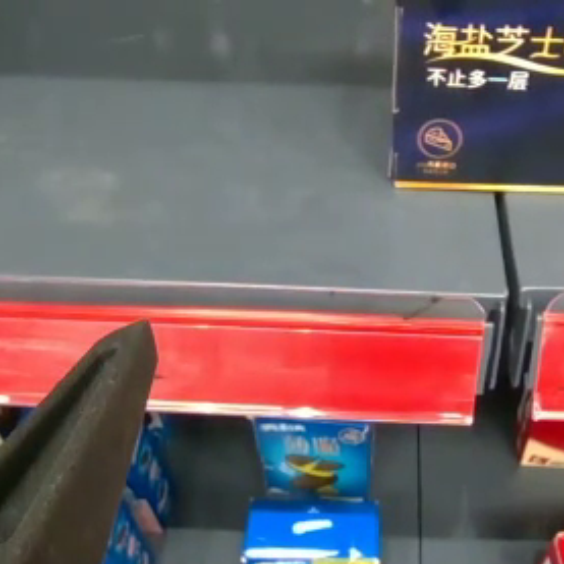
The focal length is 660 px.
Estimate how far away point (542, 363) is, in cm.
23.8
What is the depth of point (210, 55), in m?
0.336
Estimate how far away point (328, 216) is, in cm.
25.9
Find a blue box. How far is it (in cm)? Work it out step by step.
Pixel: (310, 538)
Opposite edges: (243, 557), (379, 560)
Apparent size = √((379 - 243)² + (560 - 557)²) = 136 px
Real size ≈ 9.7 cm
Depth = focal length · real size / apparent size = 660 · 9.7 / 136 = 47.1 cm
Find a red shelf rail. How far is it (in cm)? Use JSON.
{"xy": [251, 363], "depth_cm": 23.8}
